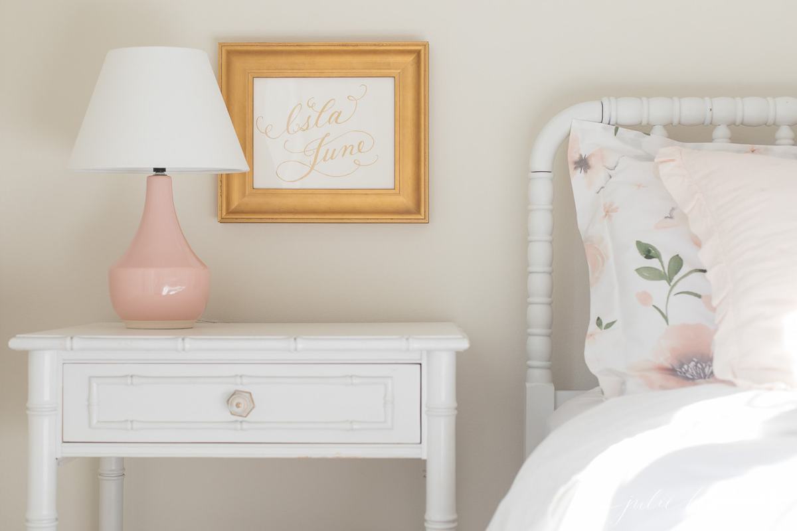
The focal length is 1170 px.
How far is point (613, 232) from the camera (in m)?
1.805
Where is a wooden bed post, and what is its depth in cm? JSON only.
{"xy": [544, 268], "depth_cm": 198.1}
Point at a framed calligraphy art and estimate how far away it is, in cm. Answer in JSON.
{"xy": [327, 131], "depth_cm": 207.8}
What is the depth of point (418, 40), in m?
2.079
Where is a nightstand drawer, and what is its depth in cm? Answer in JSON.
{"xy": [242, 403], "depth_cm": 174.3}
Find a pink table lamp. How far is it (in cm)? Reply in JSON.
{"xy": [158, 143], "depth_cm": 179.5}
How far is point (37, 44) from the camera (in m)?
2.104
